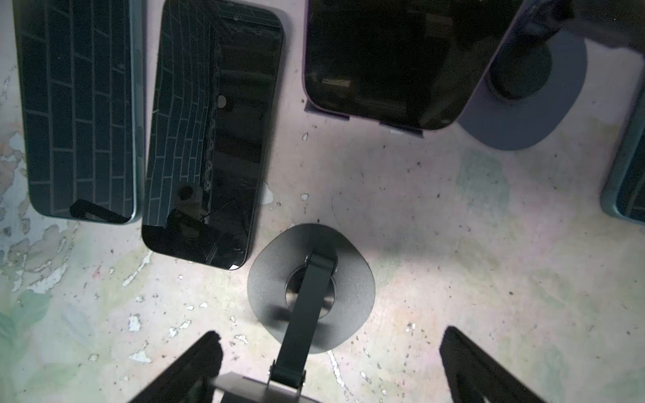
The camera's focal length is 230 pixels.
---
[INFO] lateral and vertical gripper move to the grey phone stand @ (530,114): 12.8 cm right / 7.4 cm up
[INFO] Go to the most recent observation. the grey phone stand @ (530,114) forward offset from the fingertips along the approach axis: 8.8 cm
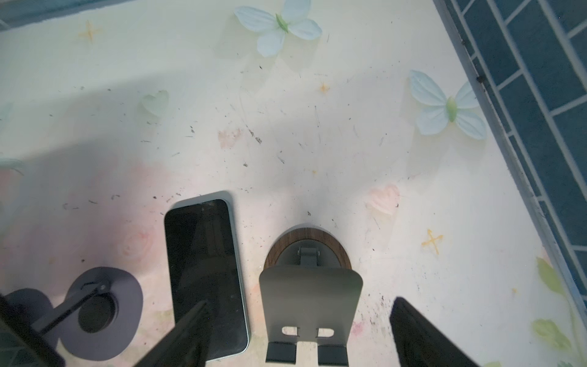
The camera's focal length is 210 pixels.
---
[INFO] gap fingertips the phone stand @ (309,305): 6.1 cm
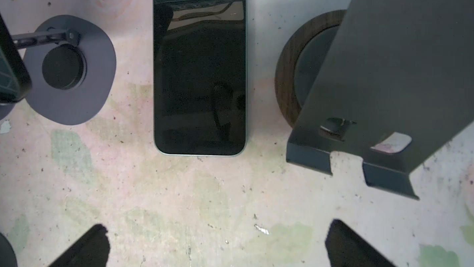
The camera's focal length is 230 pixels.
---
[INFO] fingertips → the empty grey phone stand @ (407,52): 10.3 cm
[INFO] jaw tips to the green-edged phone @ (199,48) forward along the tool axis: 10.7 cm
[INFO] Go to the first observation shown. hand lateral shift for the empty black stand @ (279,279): 3.2 cm left
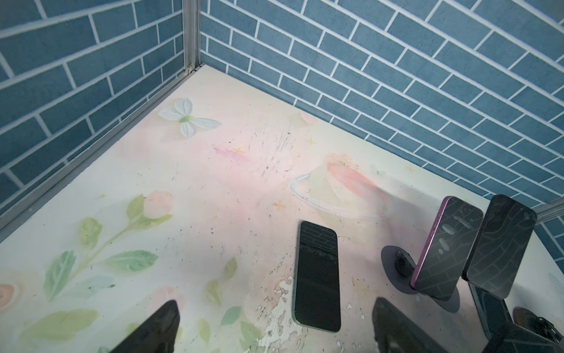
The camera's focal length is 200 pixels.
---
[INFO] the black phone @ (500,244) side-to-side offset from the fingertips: 36.4 cm right
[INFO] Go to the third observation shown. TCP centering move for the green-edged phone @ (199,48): 0.9 cm left / 4.7 cm up
